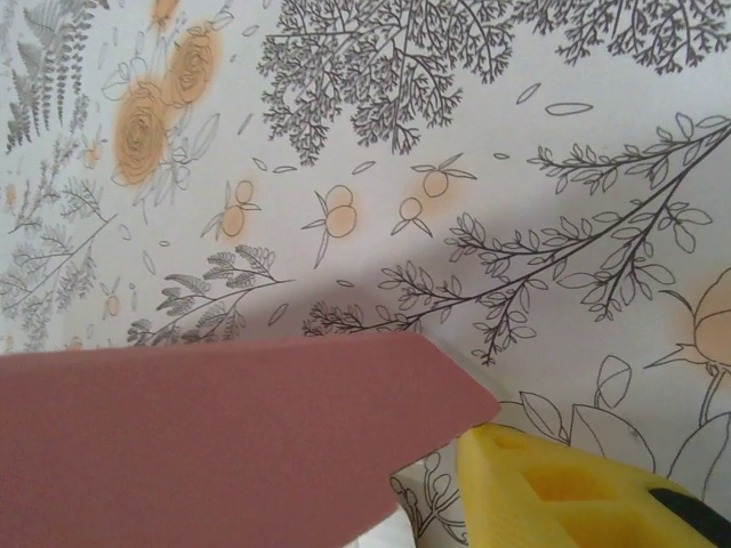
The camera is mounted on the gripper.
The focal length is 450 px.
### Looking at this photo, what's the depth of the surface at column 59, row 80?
24.1 cm

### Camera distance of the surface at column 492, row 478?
6.9 cm

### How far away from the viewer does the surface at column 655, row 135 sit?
8.5 cm

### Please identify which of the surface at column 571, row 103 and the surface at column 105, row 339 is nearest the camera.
the surface at column 571, row 103

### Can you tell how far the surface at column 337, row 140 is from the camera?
12.9 cm

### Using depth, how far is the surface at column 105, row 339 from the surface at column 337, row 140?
15.3 cm

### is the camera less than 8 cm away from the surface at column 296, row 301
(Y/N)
N

